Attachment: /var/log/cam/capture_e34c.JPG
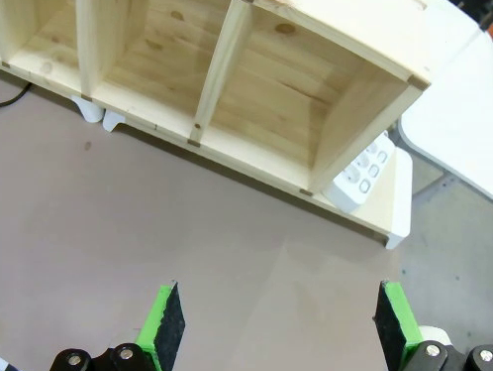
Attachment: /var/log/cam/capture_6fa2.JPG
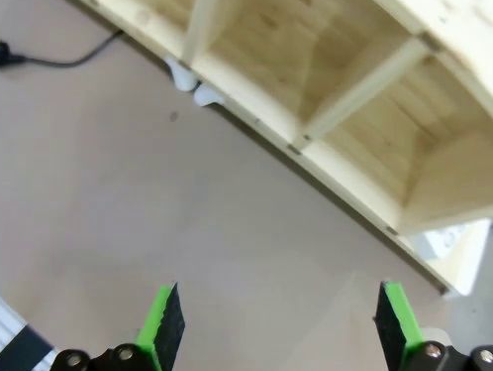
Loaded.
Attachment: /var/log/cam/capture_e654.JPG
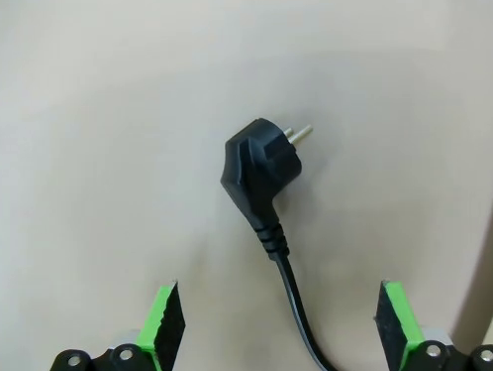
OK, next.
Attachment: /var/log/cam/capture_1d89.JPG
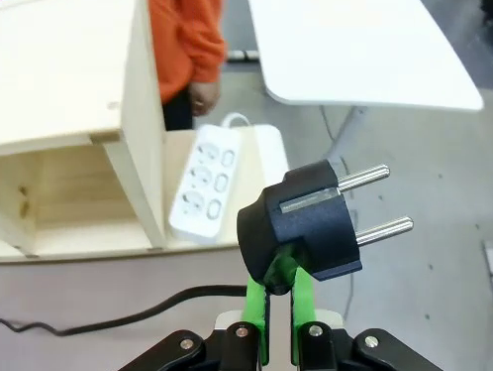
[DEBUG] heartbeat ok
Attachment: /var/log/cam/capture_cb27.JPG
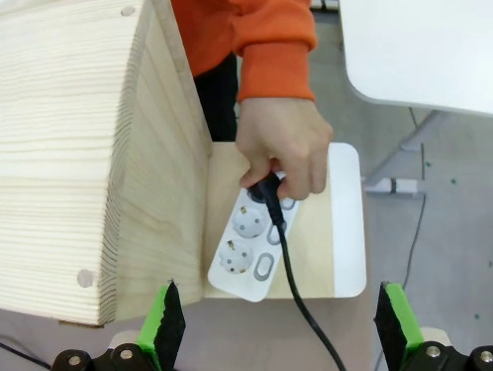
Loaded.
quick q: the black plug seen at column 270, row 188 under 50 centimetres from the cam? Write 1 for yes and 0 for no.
1
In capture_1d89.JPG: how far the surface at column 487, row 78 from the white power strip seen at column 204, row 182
268.6 centimetres
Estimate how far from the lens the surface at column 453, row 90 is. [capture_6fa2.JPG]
44.4 centimetres
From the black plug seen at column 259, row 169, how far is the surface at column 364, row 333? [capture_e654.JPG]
12.3 centimetres
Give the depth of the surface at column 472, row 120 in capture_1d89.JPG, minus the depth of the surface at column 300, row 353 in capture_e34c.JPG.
148.5 centimetres
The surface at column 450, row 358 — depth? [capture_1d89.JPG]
130.5 centimetres
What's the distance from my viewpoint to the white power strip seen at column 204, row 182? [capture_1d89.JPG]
50.2 centimetres
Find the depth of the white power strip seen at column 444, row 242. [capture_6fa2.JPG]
49.0 centimetres
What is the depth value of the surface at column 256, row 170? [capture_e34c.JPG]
54.6 centimetres
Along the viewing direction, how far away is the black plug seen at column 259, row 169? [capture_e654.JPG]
17.0 centimetres
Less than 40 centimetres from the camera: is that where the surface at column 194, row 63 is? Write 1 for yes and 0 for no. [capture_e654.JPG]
1
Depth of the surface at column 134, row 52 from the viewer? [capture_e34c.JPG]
57.2 centimetres
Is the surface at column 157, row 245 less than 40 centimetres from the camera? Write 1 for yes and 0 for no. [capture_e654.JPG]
1
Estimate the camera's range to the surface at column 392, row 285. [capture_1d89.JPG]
145.2 centimetres
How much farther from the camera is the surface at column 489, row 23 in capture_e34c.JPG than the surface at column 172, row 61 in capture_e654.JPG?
128.1 centimetres
